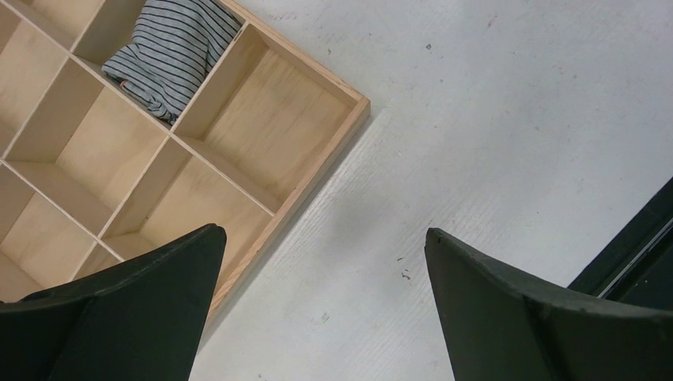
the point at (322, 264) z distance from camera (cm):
31
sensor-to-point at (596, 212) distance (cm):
28
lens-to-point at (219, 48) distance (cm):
29
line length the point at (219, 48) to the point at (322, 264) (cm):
21
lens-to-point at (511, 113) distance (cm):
29
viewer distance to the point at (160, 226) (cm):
33
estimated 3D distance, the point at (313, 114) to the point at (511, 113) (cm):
17
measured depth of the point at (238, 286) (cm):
30
